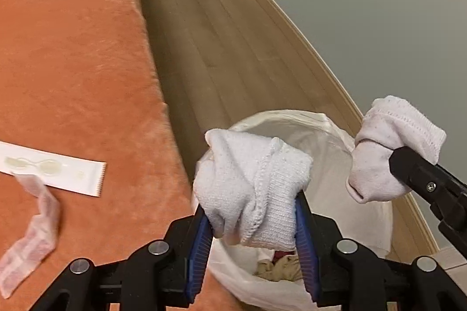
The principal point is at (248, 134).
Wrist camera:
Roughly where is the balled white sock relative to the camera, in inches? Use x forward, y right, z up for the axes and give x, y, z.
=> (4.1, 0.0, -0.9)
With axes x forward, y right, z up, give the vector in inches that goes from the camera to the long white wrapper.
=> (10.2, -10.5, -1.9)
